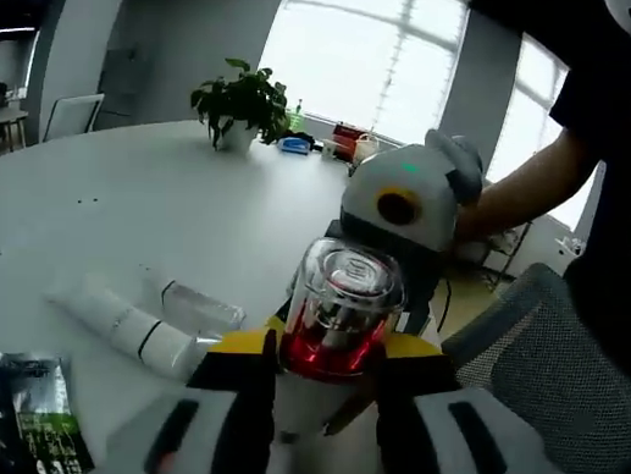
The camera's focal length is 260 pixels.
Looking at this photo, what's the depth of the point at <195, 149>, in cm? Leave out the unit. 78.3
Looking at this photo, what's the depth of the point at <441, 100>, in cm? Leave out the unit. 196.4
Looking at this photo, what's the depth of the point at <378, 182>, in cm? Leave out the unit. 13.9
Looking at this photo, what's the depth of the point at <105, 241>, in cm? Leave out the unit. 27.3
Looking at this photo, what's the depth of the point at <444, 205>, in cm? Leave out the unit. 13.1
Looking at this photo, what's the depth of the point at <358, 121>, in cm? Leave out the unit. 219.2
